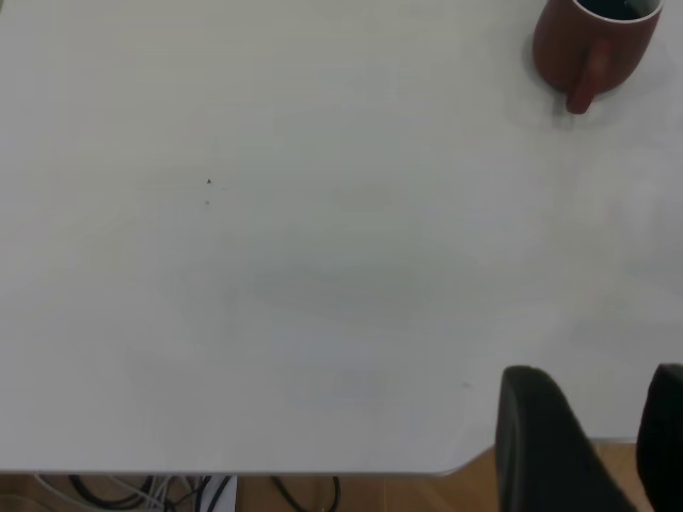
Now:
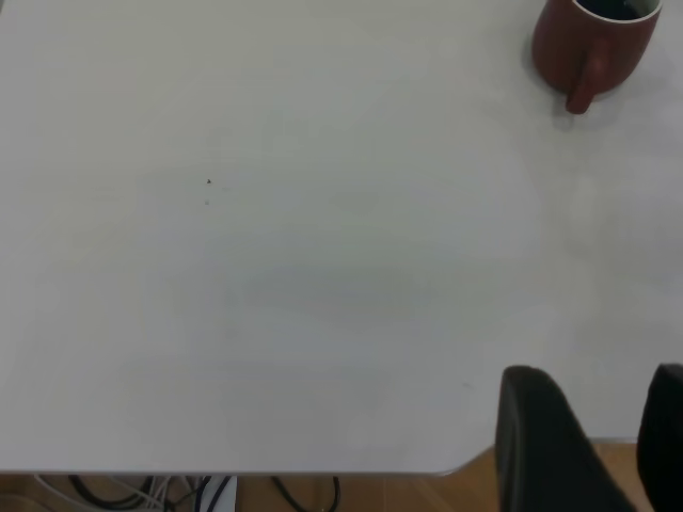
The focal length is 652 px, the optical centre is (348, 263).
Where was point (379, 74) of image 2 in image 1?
[379, 73]
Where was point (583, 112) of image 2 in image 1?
[583, 112]
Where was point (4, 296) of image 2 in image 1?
[4, 295]
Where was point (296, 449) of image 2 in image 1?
[295, 449]
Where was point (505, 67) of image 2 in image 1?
[505, 67]
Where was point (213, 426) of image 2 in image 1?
[213, 426]
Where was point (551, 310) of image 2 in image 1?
[551, 311]
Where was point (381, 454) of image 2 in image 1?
[381, 455]
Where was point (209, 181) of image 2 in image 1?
[209, 181]
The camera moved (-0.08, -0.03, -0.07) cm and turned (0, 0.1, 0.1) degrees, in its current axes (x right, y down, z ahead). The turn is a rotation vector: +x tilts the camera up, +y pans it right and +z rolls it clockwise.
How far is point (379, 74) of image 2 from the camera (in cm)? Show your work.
In image 1: (379, 73)
Lens distortion: small
With the camera's turn undone = (379, 73) rotated by (0, -0.1, -0.1) degrees = (378, 73)
Shift in x = 378 - 379 = -1 px, too small to triangulate
Depth by eye ≈ 58.5 cm
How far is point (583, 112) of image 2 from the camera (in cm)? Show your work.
In image 1: (583, 112)
Lens distortion: small
With the camera's turn undone = (583, 112) rotated by (0, -0.1, -0.1) degrees = (581, 112)
Shift in x = 581 - 583 = -2 px, too small to triangulate
Depth by eye ≈ 54.7 cm
